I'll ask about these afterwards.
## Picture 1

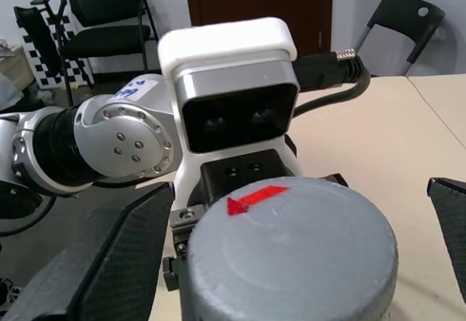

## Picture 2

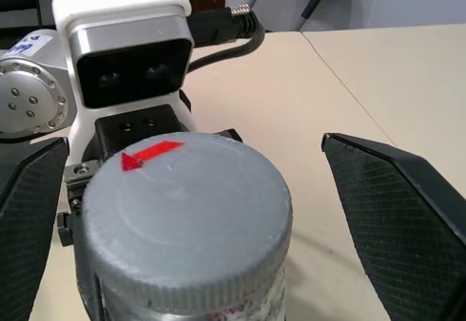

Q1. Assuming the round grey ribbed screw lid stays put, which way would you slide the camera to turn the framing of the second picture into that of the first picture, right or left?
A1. left

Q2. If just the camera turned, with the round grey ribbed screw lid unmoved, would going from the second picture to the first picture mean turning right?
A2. no

